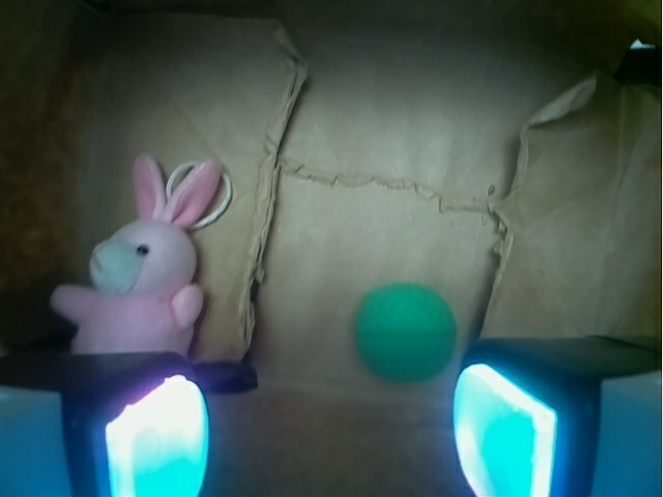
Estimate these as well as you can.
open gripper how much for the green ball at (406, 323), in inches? 1.4
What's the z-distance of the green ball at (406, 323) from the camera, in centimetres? 12.0
